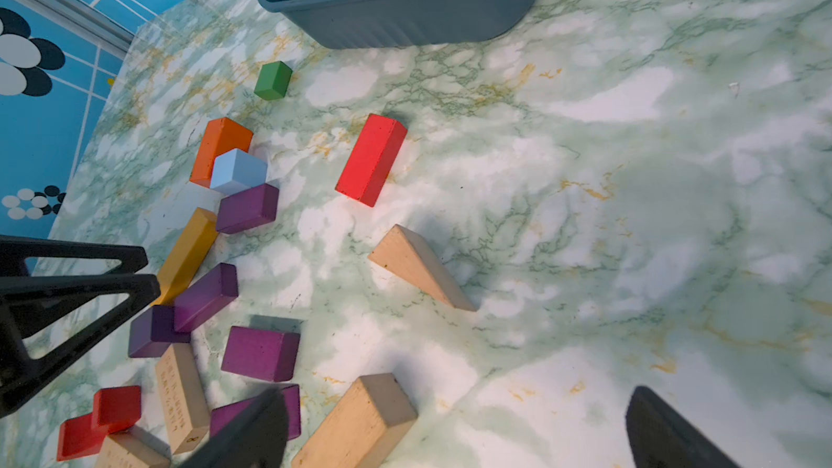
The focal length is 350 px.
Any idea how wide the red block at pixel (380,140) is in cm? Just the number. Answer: 3.0
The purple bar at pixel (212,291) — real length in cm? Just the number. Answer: 6.7
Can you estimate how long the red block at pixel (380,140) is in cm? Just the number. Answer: 5.9
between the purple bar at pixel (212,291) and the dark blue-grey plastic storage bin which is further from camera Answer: purple bar
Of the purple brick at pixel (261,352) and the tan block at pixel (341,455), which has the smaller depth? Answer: tan block
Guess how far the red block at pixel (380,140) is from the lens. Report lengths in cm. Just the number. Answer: 24.7
